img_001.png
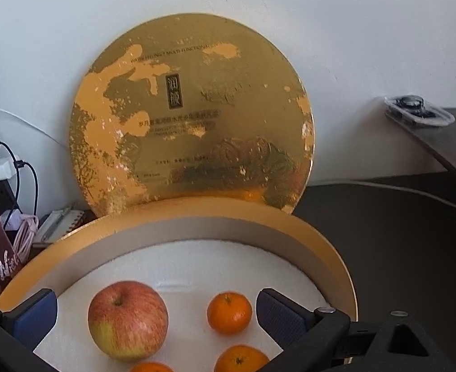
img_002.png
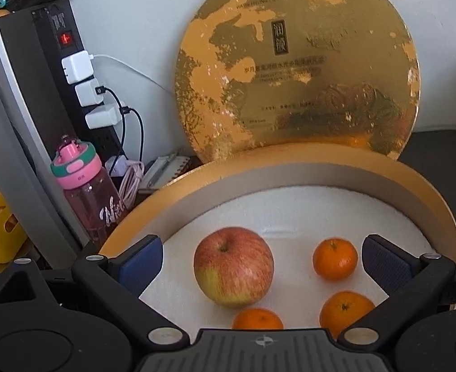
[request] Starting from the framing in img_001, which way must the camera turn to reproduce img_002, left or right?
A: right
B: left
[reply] B
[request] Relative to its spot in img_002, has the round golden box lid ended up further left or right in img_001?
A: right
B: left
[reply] B
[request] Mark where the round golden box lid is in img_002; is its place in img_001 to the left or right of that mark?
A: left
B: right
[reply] A
